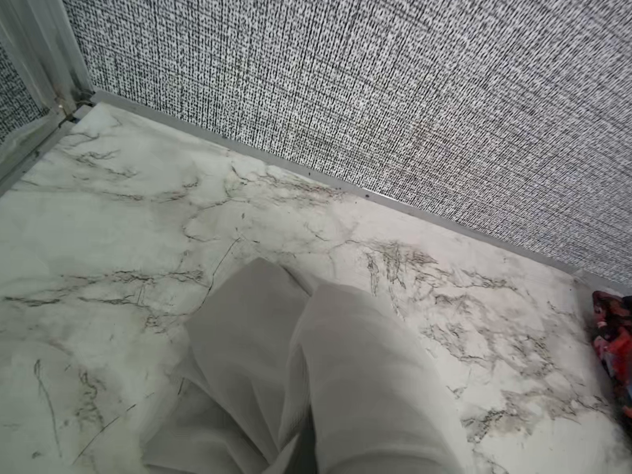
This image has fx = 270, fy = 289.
1. The spot at <365, 21> to the spot at <580, 57>, how far?
[A] 22.3 cm
[B] 43.8 cm
[C] 31.3 cm
A
2. How far does the camera sit from the spot at <580, 57>?
[A] 74.9 cm
[B] 43.5 cm
[C] 25.3 cm
C
3. Check whether the spot at <118, 294> lies at a greater depth than the spot at <548, 263>.
[A] No
[B] Yes
A
4. Which one is closer up, the spot at <75, 432> or the spot at <189, 157>?
[A] the spot at <189, 157>
[B] the spot at <75, 432>
B
5. Tell me how far it is between the spot at <548, 263> and the spot at <75, 432>.
[A] 237.2 cm
[B] 31.8 cm
[C] 121.3 cm
[D] 62.1 cm
D
6. Find the depth of the spot at <447, 113>.
[A] 31.5 cm
[B] 54.2 cm
A
7. Roughly how far is the spot at <447, 113> from the spot at <189, 157> in the actual scene?
[A] 19.7 cm
[B] 30.8 cm
[C] 12.5 cm
[D] 48.3 cm
B
8. Tell me the distance between the camera and the spot at <365, 21>.
[A] 56.1 cm
[B] 26.3 cm
[C] 119.5 cm
B
